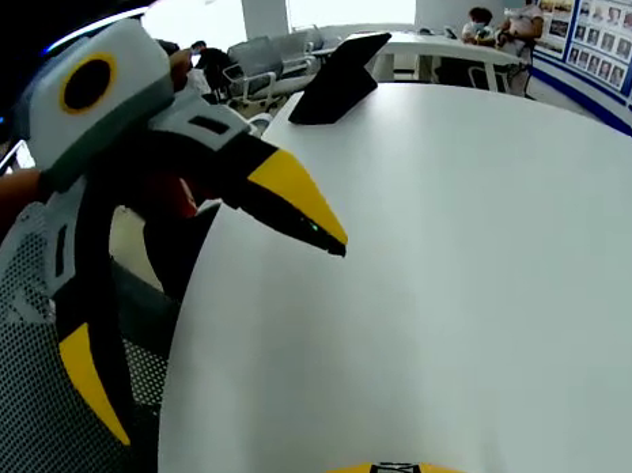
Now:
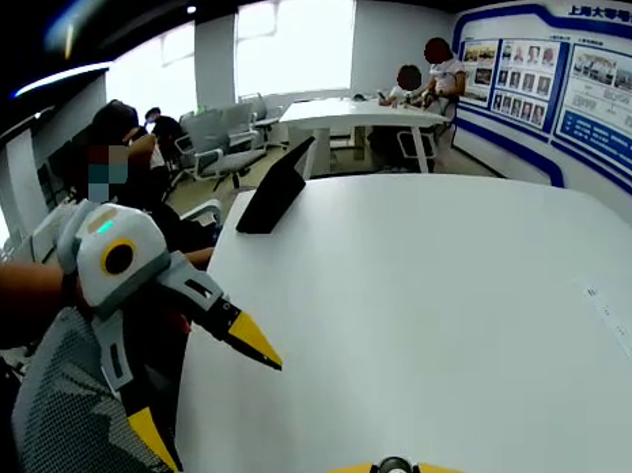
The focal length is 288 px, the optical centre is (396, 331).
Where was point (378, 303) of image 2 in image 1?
[483, 213]
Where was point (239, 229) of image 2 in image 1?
[293, 119]
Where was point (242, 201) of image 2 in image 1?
[298, 94]
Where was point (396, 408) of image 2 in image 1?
[514, 370]
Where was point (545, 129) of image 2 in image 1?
[624, 92]
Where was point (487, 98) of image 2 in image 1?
[562, 50]
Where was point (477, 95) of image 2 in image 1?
[552, 46]
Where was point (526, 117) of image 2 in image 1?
[604, 76]
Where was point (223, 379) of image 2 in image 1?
[241, 299]
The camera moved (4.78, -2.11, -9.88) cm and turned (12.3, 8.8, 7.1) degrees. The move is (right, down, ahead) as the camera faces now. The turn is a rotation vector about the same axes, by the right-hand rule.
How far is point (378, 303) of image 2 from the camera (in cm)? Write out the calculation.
Match in image 1: (483, 213)
Lens distortion: too large to triangulate
Depth ≈ 33.5 cm
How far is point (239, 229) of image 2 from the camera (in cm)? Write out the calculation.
Match in image 1: (293, 119)
Lens distortion: too large to triangulate
Depth ≈ 41.2 cm
